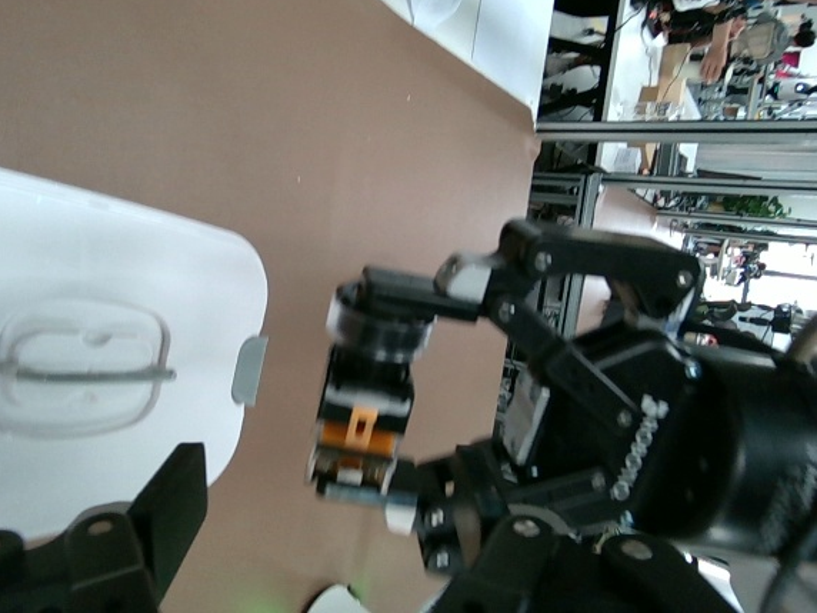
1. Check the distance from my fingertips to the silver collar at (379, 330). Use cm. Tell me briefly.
It measures 5.1 cm.
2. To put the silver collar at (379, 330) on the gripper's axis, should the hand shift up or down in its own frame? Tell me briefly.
It's up.
